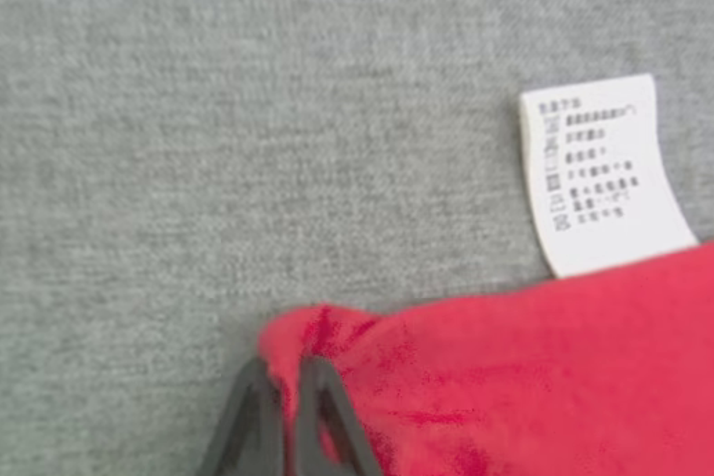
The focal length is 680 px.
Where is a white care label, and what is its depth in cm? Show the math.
Position in the image: (600, 177)
Edge pixels: (578, 84), (623, 264)
Span in the image = √((623 − 578)² + (264 − 84)²) = 186 px
Physical span ≈ 3.1 cm
Distance = focal length × physical span ÷ span in the image = 680 × 3.1 ÷ 186 = 11.3 cm
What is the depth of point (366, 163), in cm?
10.2
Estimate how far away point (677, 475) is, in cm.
10.5
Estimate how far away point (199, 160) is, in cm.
9.7
